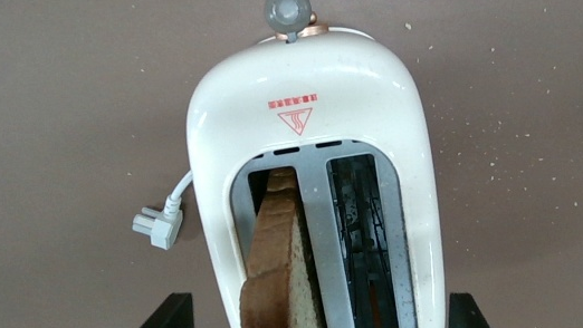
Compute the distance along the gripper's forward axis from the finger tips to the bread slice. (in centimetres) -> 1.0
How far left/right must the TCP travel to sit in line with the bread slice (centimetres)? Use signs: + is right. -> -1.8
Give the vertical distance between the gripper's pointing direction and the bread slice in the hand-mounted camera view. (in centimetres) Use signs: + is up. -> -0.6
